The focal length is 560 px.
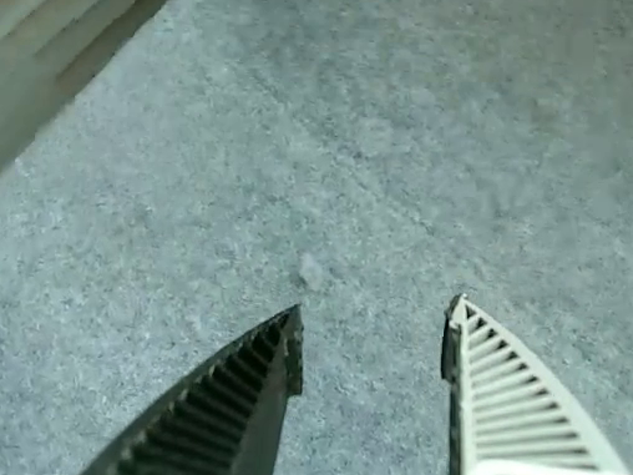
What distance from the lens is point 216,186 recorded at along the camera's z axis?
315 millimetres

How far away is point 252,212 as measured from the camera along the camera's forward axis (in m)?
0.31

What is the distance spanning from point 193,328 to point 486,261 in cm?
15.5

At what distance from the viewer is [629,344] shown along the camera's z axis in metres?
0.26

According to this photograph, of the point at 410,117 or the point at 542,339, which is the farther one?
the point at 410,117

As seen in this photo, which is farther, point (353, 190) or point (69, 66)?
point (69, 66)

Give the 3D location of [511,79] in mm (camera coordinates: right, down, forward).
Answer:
(105, -85, 300)

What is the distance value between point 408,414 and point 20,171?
26.1 centimetres

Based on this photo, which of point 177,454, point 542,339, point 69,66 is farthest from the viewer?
point 69,66

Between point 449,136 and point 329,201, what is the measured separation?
2.86 inches

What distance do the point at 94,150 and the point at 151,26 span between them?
8.4cm

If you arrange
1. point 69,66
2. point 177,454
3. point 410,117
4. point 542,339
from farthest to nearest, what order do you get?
point 69,66 > point 410,117 > point 542,339 > point 177,454

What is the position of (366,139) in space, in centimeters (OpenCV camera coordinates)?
(2.8, -5.4, 30.6)

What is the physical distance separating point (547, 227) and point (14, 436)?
296mm

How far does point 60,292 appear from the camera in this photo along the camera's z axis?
0.32 meters

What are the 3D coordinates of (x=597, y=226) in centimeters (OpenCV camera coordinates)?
(13.8, -0.6, 27.5)

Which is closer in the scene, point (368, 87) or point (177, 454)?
point (177, 454)

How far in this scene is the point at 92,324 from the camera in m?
0.31

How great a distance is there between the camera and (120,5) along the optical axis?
0.36 meters

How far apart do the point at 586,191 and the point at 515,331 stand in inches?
3.12

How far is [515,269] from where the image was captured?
27.7cm

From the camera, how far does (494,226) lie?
0.929ft

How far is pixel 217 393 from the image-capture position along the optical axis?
9.9 cm
